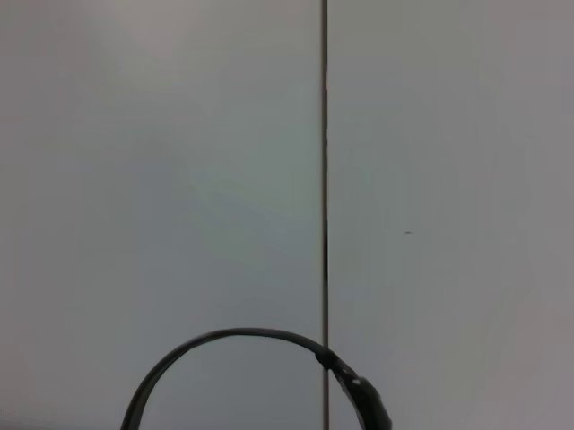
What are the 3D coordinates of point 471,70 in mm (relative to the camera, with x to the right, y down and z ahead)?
(165, -136, 508)

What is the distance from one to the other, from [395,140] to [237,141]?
15.6 cm

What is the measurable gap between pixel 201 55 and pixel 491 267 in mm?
351

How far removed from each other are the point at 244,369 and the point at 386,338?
0.462 ft

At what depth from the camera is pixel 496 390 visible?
0.486 meters

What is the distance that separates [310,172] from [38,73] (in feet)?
1.047

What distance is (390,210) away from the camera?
0.513 meters

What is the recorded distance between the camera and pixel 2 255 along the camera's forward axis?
1.926 ft

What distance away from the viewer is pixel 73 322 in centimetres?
56.7

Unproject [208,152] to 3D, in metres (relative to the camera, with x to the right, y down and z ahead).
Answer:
(-0.086, -0.065, 0.551)

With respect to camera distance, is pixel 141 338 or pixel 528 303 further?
pixel 141 338

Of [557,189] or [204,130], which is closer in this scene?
[557,189]

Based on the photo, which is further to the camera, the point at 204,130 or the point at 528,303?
the point at 204,130

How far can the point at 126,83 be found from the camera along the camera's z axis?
572mm

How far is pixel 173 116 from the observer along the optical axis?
0.560 metres

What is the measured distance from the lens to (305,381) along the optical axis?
0.518 meters

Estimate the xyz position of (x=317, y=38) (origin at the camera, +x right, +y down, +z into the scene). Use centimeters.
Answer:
(2.4, -17.6, 53.7)

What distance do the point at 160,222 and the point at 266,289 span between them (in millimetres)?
130

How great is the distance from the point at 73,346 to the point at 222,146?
10.18 inches

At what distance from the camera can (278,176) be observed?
53.6 centimetres

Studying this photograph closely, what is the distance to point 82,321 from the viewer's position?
1.856 ft
